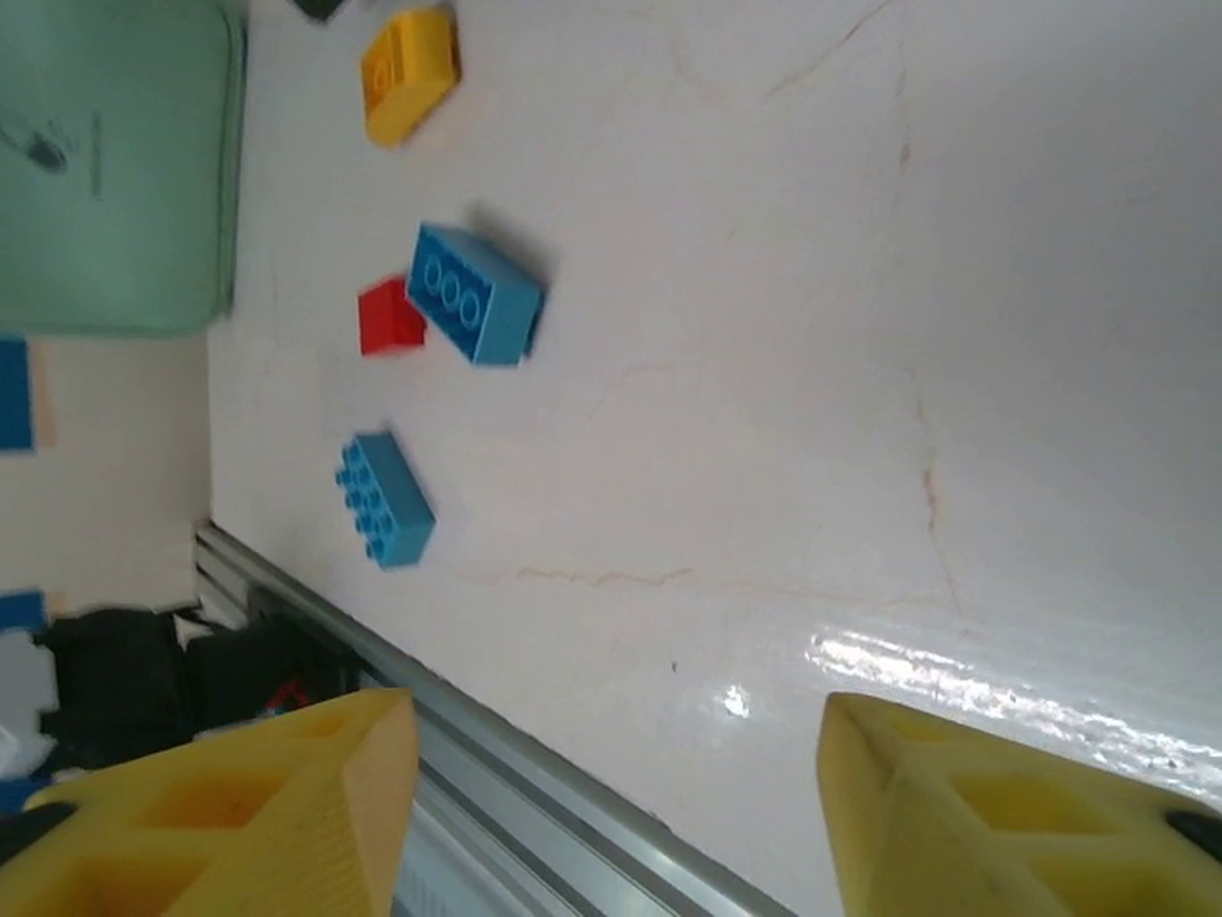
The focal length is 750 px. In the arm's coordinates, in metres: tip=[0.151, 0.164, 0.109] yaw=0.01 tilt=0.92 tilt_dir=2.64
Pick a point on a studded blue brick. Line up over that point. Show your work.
Studded blue brick: at (464, 285)
Spot straight below the gripper: (973, 597)
Error right in the picture ≈ -0.177 m
Error up in the picture ≈ 0.085 m
Picture right, in the arm's axes = (cos(yaw), sin(yaw)) = (cos(0.01), sin(0.01)) = (1.000, 0.010)
Picture up, in the arm's axes = (-sin(yaw), cos(yaw)) = (-0.010, 1.000)
Move = error right × picture right + error up × picture up = -0.177 × (1.000, 0.010) + 0.085 × (-0.010, 1.000) = (-0.178, 0.083) m
New position = tip + move = (0.151, 0.164) + (-0.178, 0.083) = (-0.027, 0.247) m
Distance to move = √((-0.178)² + 0.083²) = 0.196 m
Already lined up (within 0.02 m)? 0.196 ≥ 0.02, so no
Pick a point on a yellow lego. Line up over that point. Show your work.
Yellow lego: at (409, 71)
Spot straight below the gripper: (973, 597)
Error right in the picture ≈ -0.221 m
Error up in the picture ≈ 0.176 m
Picture right, in the arm's axes = (cos(yaw), sin(yaw)) = (cos(0.01), sin(0.01)) = (1.000, 0.010)
Picture up, in the arm's axes = (-sin(yaw), cos(yaw)) = (-0.010, 1.000)
Move = error right × picture right + error up × picture up = -0.221 × (1.000, 0.010) + 0.176 × (-0.010, 1.000) = (-0.223, 0.174) m
New position = tip + move = (0.151, 0.164) + (-0.223, 0.174) = (-0.072, 0.338) m
Distance to move = √((-0.223)² + 0.174²) = 0.283 m
Already lined up (within 0.02 m)? 0.283 ≥ 0.02, so no
